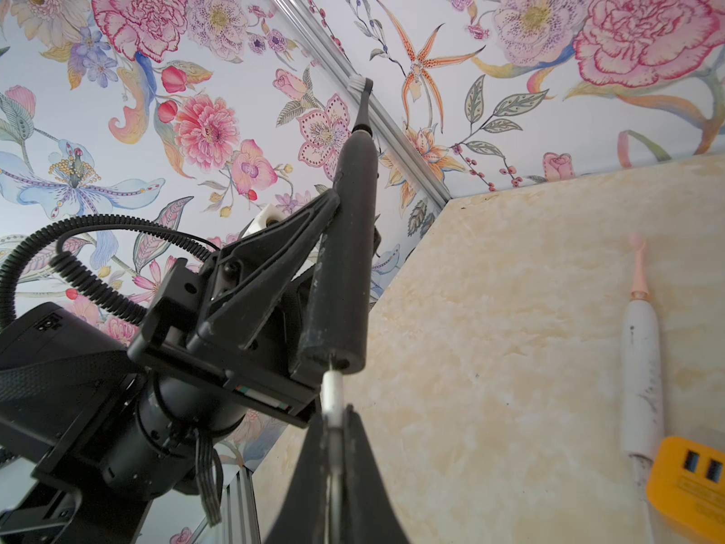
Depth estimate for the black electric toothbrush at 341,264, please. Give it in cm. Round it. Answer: 11 centimeters
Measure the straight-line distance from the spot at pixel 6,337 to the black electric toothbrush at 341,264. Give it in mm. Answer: 160 millimeters
